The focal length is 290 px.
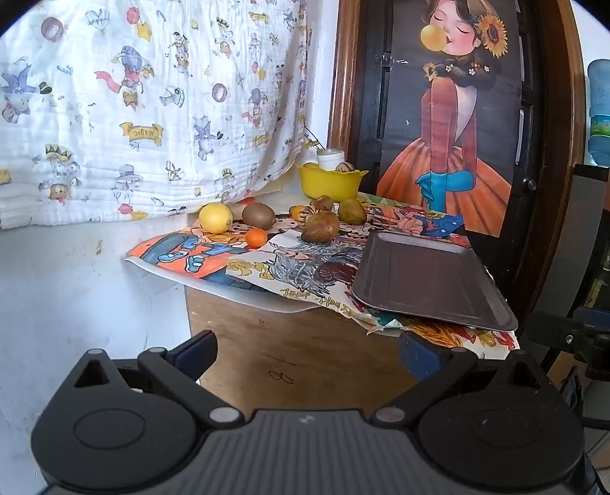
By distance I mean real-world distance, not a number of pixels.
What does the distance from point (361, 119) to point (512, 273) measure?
0.985 m

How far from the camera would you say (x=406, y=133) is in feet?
3.337

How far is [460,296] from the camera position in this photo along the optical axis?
33.9cm

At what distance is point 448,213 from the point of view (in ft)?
3.559

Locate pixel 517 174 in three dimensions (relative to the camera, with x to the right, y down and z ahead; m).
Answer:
(0.906, -0.385, 0.926)

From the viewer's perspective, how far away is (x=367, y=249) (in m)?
0.435

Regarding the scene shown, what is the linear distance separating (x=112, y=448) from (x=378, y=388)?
1.495 ft

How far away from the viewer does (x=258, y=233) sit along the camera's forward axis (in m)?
0.431

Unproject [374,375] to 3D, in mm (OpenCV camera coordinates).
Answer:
(109, 179, 422)

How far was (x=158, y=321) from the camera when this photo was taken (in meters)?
0.444

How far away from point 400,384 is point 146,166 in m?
0.499

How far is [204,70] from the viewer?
1.141ft

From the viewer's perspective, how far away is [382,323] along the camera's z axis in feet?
0.881

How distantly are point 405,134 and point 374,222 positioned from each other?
608mm

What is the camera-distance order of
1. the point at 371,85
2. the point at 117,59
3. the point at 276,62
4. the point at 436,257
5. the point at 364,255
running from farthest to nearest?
the point at 371,85
the point at 276,62
the point at 436,257
the point at 364,255
the point at 117,59

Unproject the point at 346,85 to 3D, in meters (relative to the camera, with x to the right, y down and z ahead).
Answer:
(0.133, -0.606, 0.816)

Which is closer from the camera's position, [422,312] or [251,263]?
[422,312]

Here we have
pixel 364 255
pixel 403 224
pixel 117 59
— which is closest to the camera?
pixel 117 59

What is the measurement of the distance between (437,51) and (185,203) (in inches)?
45.46

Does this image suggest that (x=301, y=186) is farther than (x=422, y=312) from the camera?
Yes

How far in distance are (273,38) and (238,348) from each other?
26.17 inches

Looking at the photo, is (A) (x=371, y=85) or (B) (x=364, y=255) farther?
(A) (x=371, y=85)

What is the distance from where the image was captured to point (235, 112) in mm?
453
